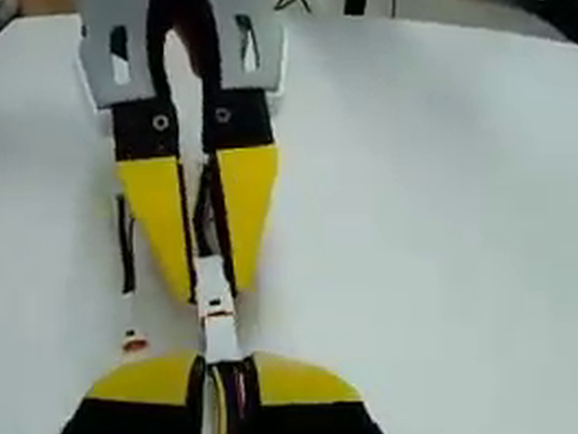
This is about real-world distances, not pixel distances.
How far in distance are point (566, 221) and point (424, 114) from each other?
149 mm

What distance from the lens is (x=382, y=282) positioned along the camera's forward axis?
22.3cm

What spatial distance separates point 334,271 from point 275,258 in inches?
1.17

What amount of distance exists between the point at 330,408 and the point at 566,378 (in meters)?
0.17

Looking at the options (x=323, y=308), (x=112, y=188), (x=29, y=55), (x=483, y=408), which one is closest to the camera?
(x=483, y=408)

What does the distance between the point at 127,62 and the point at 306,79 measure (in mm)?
258

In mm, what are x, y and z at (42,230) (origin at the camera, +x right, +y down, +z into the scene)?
(-128, 10, 217)

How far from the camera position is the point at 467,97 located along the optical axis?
0.41 m

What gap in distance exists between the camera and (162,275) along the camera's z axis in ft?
0.69

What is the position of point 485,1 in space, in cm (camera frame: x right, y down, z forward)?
(211.0, -210.0, 405.3)

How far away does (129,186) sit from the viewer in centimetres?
14.5

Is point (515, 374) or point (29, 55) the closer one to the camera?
point (515, 374)

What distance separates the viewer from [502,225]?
266 mm

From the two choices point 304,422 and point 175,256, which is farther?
point 175,256

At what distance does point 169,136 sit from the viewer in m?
0.15

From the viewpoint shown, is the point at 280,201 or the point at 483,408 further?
the point at 280,201

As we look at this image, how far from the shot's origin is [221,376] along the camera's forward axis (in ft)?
0.41

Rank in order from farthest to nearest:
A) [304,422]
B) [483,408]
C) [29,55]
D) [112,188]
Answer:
[29,55] → [112,188] → [483,408] → [304,422]

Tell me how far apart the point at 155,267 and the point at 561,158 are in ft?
1.09

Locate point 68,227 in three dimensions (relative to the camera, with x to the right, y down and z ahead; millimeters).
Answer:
(-114, 8, 221)

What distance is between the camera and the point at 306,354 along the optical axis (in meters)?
0.19

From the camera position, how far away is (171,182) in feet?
0.48

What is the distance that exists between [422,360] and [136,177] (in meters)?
0.14
